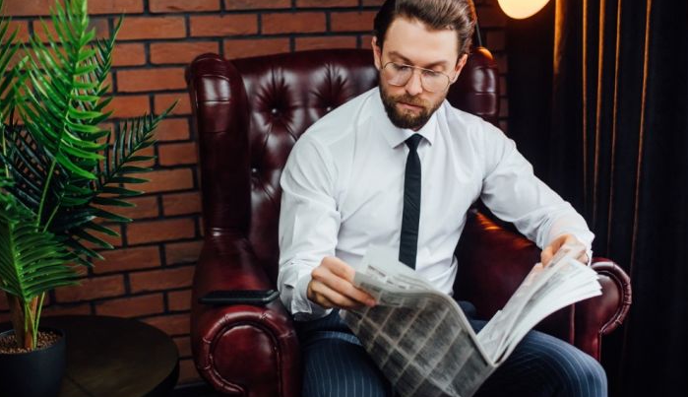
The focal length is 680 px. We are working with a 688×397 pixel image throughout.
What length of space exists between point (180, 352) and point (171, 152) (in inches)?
25.3

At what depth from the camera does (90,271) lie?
208 cm

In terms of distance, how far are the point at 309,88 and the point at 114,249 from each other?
0.79m

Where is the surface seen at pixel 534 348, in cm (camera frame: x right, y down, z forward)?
(36, 28, 126)

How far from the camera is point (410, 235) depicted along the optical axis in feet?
4.88

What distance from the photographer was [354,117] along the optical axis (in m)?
1.57

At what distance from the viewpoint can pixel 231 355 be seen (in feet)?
3.85

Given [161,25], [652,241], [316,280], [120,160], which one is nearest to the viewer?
[316,280]

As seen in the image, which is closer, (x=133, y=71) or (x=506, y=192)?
(x=506, y=192)

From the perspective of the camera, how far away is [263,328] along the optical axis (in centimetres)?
119

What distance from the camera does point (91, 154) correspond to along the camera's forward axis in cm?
118

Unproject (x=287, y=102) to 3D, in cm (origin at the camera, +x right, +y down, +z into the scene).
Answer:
(-15, -25, 181)

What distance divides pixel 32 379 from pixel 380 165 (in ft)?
2.62

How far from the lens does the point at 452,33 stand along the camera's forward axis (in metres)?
1.43

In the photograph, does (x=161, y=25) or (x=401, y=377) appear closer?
(x=401, y=377)

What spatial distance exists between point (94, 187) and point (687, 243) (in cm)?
129

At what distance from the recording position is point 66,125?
1158mm

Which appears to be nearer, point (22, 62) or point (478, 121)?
point (22, 62)

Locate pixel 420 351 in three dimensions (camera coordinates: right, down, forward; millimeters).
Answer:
(120, 237, 1062)

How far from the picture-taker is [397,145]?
1.53m

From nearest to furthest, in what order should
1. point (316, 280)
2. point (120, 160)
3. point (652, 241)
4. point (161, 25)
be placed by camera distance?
point (316, 280), point (120, 160), point (652, 241), point (161, 25)

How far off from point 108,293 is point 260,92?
83 cm

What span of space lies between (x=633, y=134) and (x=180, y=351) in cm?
150
